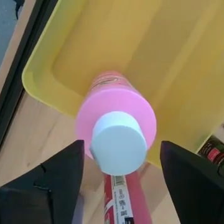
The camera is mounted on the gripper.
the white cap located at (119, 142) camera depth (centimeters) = 9
